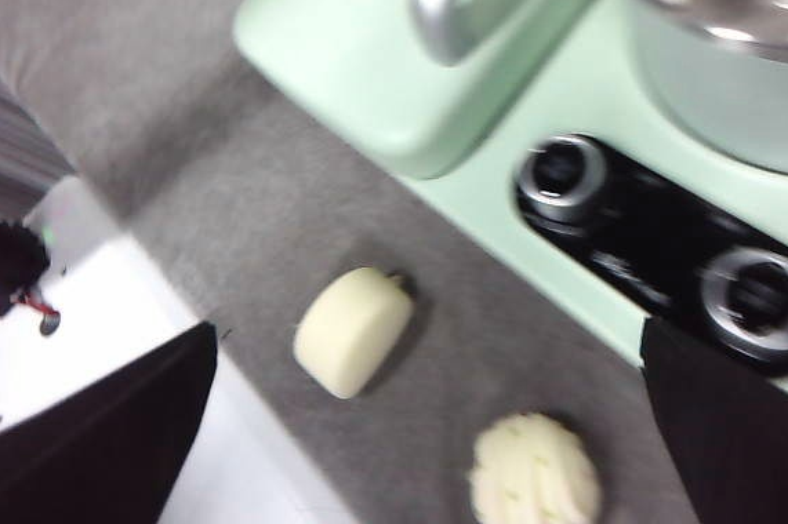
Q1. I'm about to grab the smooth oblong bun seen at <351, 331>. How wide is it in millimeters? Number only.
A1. 64

